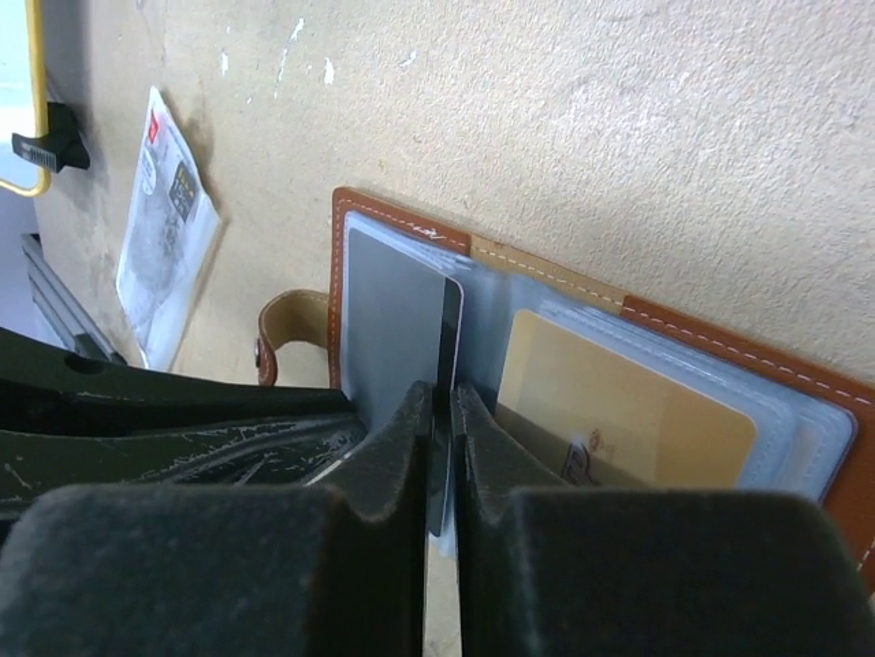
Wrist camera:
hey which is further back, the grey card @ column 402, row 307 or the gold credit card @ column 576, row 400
grey card
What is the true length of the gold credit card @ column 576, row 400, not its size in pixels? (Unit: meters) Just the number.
0.055
